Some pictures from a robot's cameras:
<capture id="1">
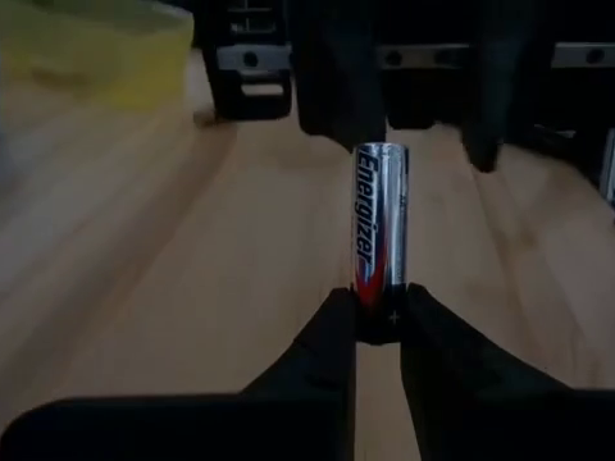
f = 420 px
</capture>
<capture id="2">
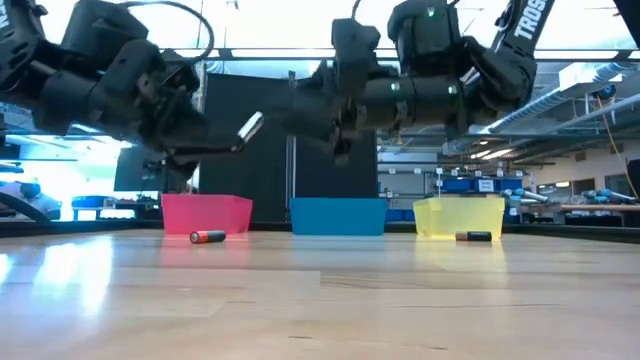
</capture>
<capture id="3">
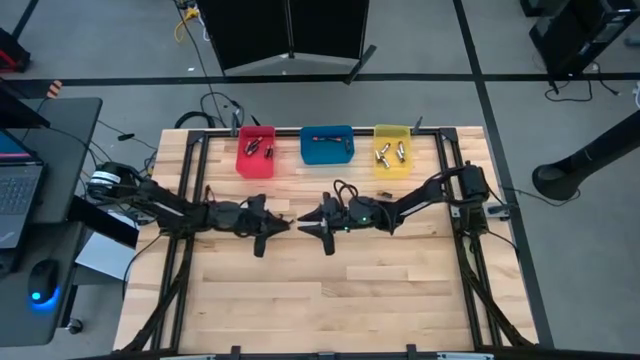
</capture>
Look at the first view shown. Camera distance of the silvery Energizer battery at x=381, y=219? 96 millimeters.
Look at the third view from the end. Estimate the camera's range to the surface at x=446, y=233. 351 millimeters.
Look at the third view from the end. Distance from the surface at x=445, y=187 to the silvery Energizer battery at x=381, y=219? 354 millimeters.
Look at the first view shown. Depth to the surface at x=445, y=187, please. 424 millimeters.
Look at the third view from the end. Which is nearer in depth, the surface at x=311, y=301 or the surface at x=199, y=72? The surface at x=311, y=301.
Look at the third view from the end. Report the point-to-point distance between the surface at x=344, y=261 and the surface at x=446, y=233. 116 millimeters.
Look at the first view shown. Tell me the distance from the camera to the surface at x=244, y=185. 338 millimeters.
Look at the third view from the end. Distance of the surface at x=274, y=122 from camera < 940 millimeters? Yes.
